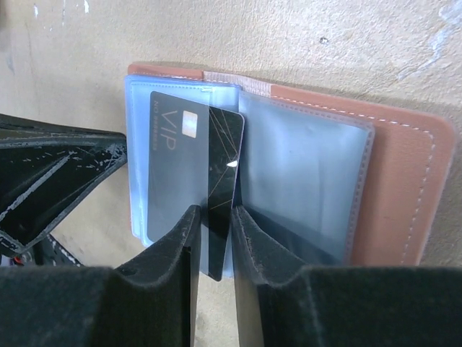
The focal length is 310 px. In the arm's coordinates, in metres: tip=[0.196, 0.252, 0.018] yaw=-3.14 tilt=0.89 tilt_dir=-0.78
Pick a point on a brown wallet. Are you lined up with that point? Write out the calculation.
Brown wallet: at (416, 136)
Spot straight below the gripper: (215, 210)
Error right in the picture ~ 0.075 m
Error up in the picture ~ 0.044 m
Picture right, in the arm's axes = (cos(yaw), sin(yaw)) = (cos(-3.14), sin(-3.14)) = (-1.000, -0.002)
Picture up, in the arm's axes = (-sin(yaw), cos(yaw)) = (0.002, -1.000)
Move = error right * picture right + error up * picture up = 0.075 * (-1.000, -0.002) + 0.044 * (0.002, -1.000) = (-0.075, -0.044) m
New position = tip + move = (0.196, 0.252) + (-0.075, -0.044) = (0.121, 0.208) m
Distance to move = sqrt((-0.075)**2 + (-0.044)**2) = 0.087 m
Lined up (within 0.02 m)? 0.087 >= 0.02, so no
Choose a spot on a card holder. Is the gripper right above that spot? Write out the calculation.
Card holder: at (307, 146)
Spot straight below the gripper: (215, 210)
Error right in the picture ~ 0.042 m
Error up in the picture ~ 0.037 m
Picture right, in the arm's axes = (cos(yaw), sin(yaw)) = (cos(-3.14), sin(-3.14)) = (-1.000, -0.002)
Picture up, in the arm's axes = (-sin(yaw), cos(yaw)) = (0.002, -1.000)
Move = error right * picture right + error up * picture up = 0.042 * (-1.000, -0.002) + 0.037 * (0.002, -1.000) = (-0.042, -0.037) m
New position = tip + move = (0.196, 0.252) + (-0.042, -0.037) = (0.154, 0.215) m
Distance to move = sqrt((-0.042)**2 + (-0.037)**2) = 0.056 m
Lined up (within 0.02 m)? 0.056 >= 0.02, so no
